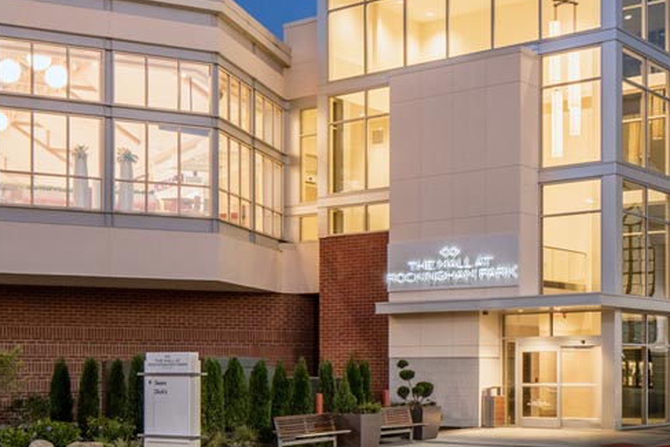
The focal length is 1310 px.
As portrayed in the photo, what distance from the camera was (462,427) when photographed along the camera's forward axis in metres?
34.7

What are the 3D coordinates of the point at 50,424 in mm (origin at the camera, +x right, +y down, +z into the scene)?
(-5494, 3871, 25303)

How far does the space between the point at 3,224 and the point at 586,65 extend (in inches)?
613

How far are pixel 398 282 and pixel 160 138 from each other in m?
7.65

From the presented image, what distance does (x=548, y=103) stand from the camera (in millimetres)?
35217

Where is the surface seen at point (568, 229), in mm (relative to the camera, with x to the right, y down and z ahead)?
(6148, 126, 35091)

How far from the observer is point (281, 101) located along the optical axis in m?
41.1

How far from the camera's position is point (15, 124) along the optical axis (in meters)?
32.7

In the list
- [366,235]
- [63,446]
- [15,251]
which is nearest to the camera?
[63,446]

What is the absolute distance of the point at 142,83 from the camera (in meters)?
34.9

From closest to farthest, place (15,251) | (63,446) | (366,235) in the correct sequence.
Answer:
(63,446) → (15,251) → (366,235)

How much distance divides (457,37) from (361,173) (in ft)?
16.4

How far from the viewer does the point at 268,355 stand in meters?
40.1

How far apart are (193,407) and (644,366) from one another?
14637mm

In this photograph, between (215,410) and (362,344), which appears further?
(362,344)

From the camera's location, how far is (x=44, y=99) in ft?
108

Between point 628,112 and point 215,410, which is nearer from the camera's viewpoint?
point 215,410

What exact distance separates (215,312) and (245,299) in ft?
3.88

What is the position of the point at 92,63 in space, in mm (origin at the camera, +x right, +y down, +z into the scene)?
(-6398, -4211, 34187)

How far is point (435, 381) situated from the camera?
117ft

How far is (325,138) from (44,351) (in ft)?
34.7

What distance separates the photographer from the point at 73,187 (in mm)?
33537

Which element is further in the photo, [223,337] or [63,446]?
[223,337]
